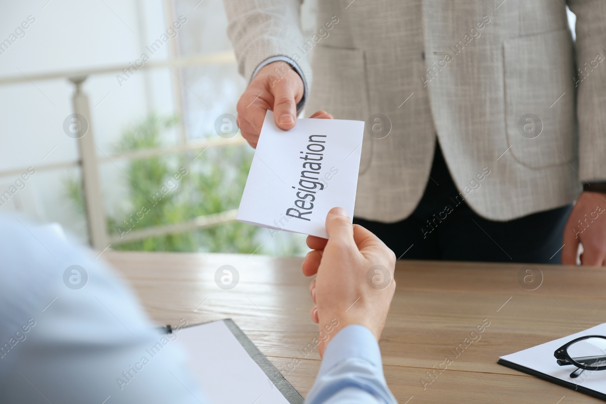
How long is the blazer pocket at pixel (541, 98) at its longest point? Answer in a sentence.
Answer: At full length, the blazer pocket at pixel (541, 98) measures close to 0.23m.
distance from camera to the black trousers? Answer in a sentence.
Answer: In this image, the depth of the black trousers is roughly 1.26m.
